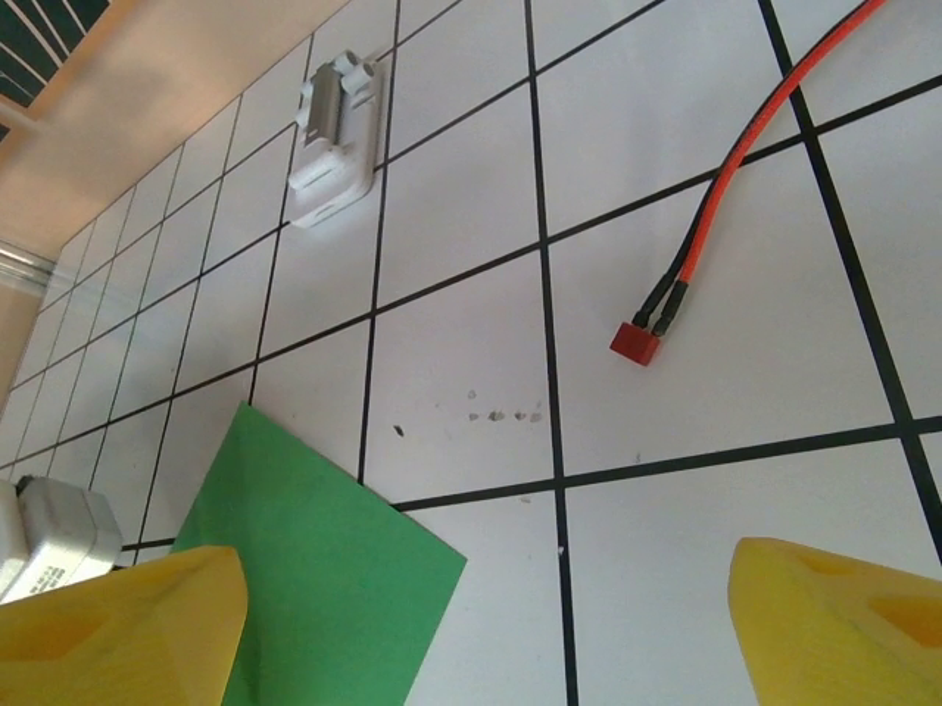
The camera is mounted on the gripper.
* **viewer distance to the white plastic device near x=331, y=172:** 33.8 cm.
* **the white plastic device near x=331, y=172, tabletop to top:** 2.5 cm.
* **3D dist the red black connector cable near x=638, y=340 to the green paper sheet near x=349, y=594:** 15.7 cm.
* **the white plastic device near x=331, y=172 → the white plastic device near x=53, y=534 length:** 23.2 cm.
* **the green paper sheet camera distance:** 24.1 cm.
